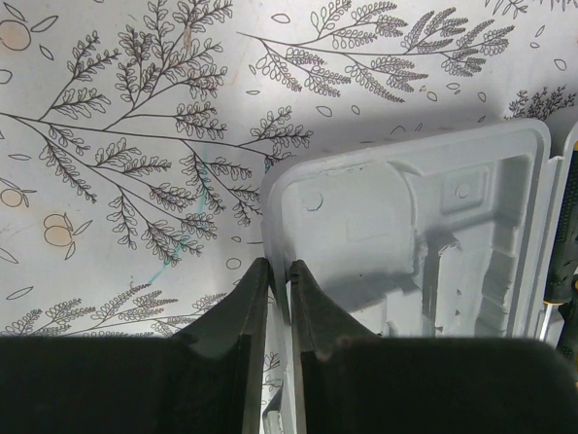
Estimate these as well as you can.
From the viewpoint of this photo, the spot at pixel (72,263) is 15 cm away.
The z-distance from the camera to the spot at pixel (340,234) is 16 cm.
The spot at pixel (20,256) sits 14 cm from the camera.
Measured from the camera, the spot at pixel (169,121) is 14 cm away.
